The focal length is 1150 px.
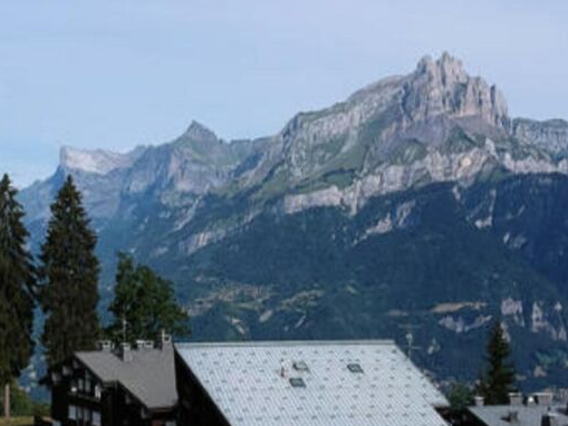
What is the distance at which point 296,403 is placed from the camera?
152 feet

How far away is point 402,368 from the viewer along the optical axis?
164 feet

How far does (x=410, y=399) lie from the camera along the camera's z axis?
4746 cm

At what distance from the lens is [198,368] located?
4842 centimetres

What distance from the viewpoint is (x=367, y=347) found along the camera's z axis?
51636 millimetres
